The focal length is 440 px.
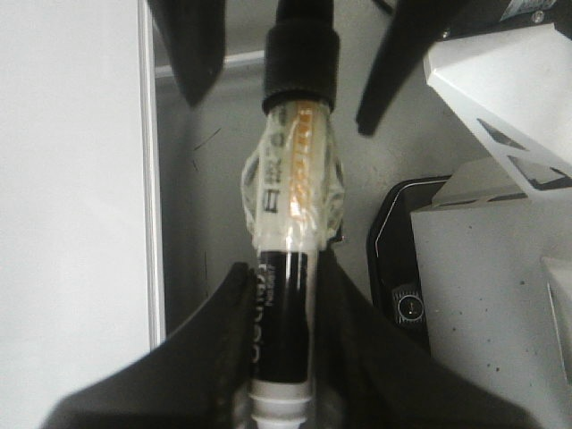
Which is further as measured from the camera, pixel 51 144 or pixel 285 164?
pixel 51 144

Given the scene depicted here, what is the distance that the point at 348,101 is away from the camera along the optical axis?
1.15 meters

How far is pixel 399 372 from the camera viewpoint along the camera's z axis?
70mm

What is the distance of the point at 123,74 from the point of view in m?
0.46

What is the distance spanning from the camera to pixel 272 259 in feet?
0.35

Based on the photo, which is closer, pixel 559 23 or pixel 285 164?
pixel 285 164

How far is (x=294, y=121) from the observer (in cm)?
11.2

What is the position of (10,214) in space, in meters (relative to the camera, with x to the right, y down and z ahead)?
(-0.216, 0.016, 0.346)

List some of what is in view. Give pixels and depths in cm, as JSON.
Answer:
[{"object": "black marker", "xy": [284, 323], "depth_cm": 10.5}]

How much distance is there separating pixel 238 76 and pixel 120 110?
81.7 centimetres

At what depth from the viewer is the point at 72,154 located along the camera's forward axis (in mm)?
396

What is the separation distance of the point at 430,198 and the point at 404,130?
0.777 ft

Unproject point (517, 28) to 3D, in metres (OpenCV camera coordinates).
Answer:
(0.183, -0.132, 0.350)

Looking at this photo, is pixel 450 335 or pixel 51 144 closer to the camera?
pixel 51 144

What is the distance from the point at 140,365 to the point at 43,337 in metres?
0.34

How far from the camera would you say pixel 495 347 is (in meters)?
0.61

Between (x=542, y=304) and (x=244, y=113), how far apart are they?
87.7 cm

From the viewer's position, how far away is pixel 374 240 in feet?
3.30
